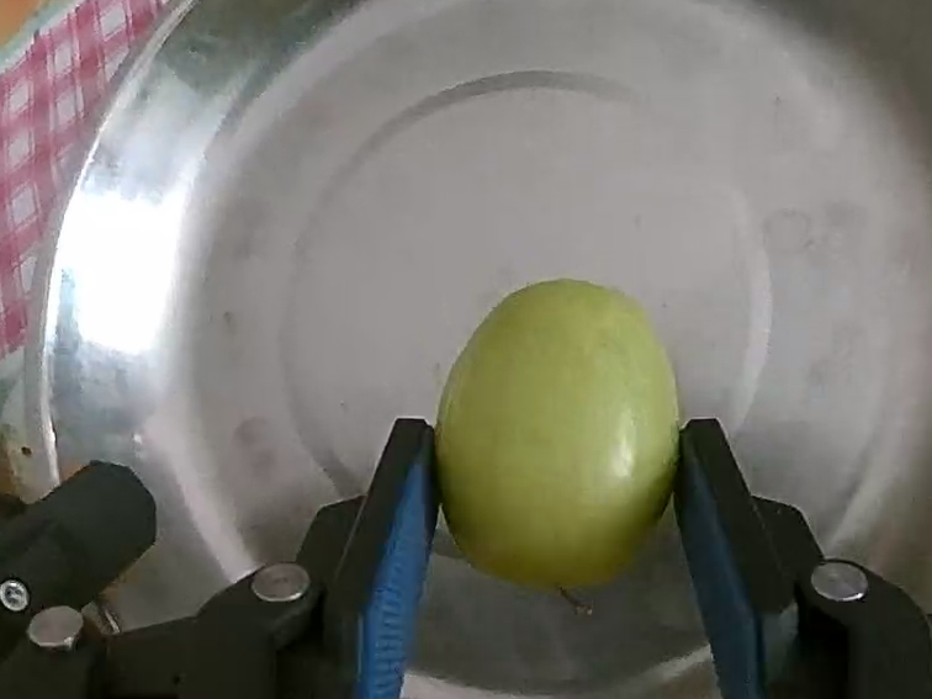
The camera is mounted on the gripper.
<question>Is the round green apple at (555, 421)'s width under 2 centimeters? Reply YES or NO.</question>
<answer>NO</answer>
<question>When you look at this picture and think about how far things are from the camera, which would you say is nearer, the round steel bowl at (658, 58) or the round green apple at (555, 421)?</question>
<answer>the round green apple</answer>
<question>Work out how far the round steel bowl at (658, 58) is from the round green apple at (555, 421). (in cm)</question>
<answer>approximately 9.8 centimeters</answer>
